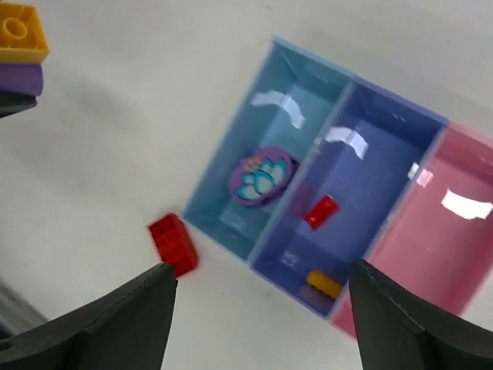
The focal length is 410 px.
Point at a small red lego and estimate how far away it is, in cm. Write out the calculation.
Position in the image: (327, 206)
Opposite edges: (309, 224), (333, 199)
Span in the image = √((333 - 309)² + (224 - 199)²) = 35 px
True span ≈ 3.2 cm
Distance = focal length · true span / span in the image = 410 · 3.2 / 35 = 37.5 cm
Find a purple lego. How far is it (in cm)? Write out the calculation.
Position in the image: (259, 180)
Opposite edges: (241, 203), (282, 149)
Span in the image = √((282 - 241)² + (203 - 149)²) = 68 px
True span ≈ 5.9 cm
Distance = focal length · true span / span in the image = 410 · 5.9 / 68 = 35.6 cm
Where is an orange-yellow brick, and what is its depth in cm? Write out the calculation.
Position in the image: (9, 25)
Opposite edges: (11, 3), (11, 63)
Span in the image = 63 - 3 = 60 px
True span ≈ 3.6 cm
Distance = focal length · true span / span in the image = 410 · 3.6 / 60 = 24.6 cm
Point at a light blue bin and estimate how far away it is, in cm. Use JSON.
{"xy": [293, 96], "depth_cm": 38.2}
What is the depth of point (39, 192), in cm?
48.3
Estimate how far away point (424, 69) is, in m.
0.35
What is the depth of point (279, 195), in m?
0.37
